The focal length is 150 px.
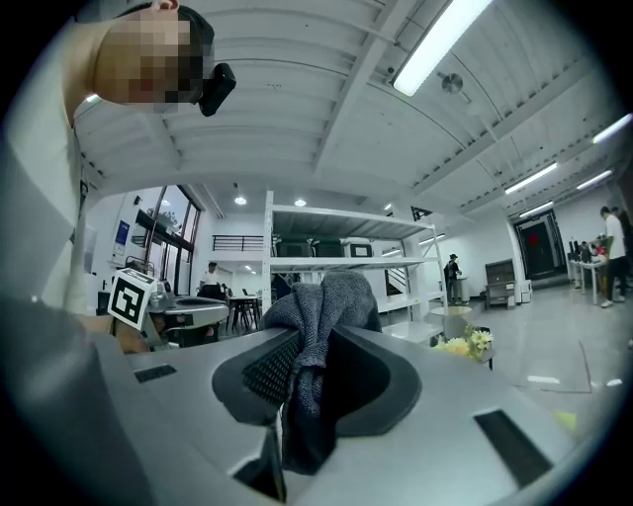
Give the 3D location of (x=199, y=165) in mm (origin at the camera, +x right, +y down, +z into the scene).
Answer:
(-1590, -1178, 1532)

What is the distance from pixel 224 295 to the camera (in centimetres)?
217.5

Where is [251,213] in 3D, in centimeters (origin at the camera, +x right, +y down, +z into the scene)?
(-335.2, -198.8, 713.6)

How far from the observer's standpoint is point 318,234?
1847mm

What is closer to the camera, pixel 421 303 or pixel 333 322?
pixel 333 322

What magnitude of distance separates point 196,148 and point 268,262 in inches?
74.00

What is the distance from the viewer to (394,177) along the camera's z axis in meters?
2.234

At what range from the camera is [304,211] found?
1.186 metres

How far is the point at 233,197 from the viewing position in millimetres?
5660

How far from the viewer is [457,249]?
12.740 ft

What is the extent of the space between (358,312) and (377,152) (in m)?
2.316

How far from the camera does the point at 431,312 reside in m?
1.785

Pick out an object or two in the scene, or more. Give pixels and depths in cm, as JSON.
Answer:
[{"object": "cloth", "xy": [322, 306], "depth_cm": 10.5}]

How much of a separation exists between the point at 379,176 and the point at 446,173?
1112 millimetres

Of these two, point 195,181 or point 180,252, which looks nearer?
point 195,181

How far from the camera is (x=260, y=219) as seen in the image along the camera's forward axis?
7206 mm

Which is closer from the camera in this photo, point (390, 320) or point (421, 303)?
point (421, 303)

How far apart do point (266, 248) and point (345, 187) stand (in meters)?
1.673
